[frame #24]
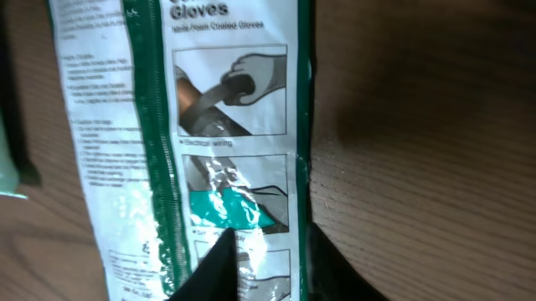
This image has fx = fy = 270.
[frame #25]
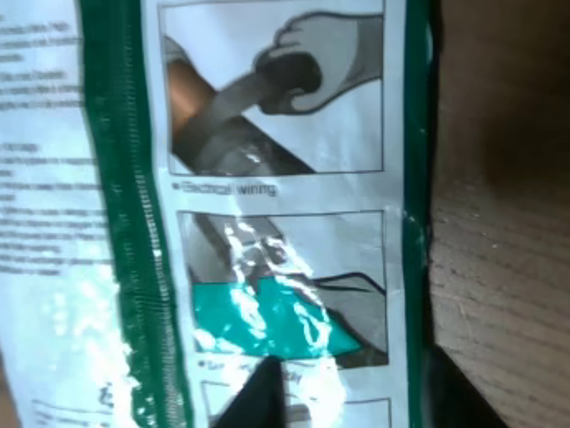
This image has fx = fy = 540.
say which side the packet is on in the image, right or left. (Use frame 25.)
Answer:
left
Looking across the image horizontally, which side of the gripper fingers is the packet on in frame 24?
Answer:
left
